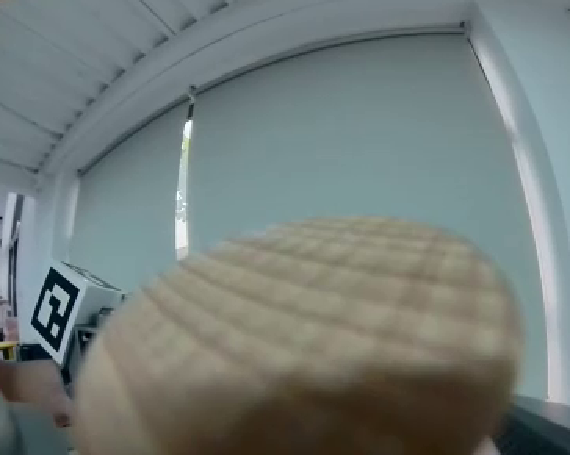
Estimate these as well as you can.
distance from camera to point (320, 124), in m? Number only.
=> 1.152
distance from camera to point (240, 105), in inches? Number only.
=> 57.1
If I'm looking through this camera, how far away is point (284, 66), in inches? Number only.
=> 54.8
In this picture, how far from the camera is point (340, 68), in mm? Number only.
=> 1205
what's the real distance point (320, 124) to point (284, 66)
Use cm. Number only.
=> 56.1
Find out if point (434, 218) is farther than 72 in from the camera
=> no
